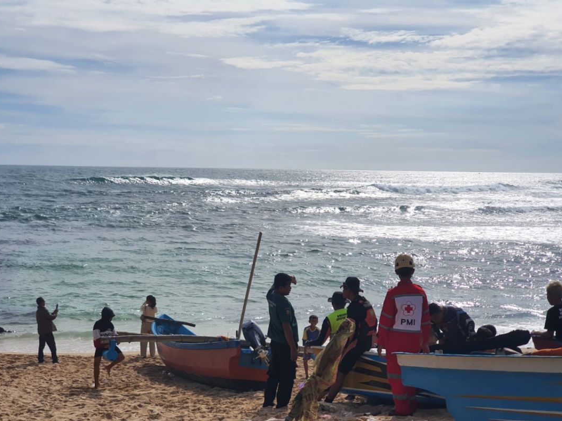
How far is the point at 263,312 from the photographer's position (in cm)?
1646

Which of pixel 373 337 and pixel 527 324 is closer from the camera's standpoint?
pixel 373 337

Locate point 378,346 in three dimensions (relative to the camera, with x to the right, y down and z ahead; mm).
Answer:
(1012, 1414, 6319)

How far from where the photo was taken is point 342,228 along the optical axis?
128 ft

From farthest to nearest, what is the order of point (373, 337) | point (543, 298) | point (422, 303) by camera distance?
point (543, 298) > point (373, 337) > point (422, 303)

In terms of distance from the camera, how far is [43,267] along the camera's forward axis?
22471mm

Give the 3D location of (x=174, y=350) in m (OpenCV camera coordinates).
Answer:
(-1.76, 2.30, 10.02)

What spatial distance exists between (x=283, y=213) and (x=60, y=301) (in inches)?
1231

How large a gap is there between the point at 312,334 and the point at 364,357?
9.16ft

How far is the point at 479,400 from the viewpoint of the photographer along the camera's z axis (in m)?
5.51

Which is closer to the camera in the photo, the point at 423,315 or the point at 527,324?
the point at 423,315

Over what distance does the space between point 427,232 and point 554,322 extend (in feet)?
104

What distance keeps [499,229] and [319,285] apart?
2222 cm

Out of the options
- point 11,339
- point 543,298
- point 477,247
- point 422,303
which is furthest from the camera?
point 477,247

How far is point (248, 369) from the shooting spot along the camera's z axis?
9182mm

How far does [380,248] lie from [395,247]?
38.3 inches

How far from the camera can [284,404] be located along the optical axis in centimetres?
738

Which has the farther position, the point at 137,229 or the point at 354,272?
the point at 137,229

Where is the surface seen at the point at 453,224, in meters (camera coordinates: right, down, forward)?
(11.91, 1.00, 41.90)

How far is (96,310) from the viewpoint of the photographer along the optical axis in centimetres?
1678

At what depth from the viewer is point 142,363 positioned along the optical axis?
448 inches

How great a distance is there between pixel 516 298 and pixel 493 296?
0.72m

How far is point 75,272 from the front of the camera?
21651 millimetres
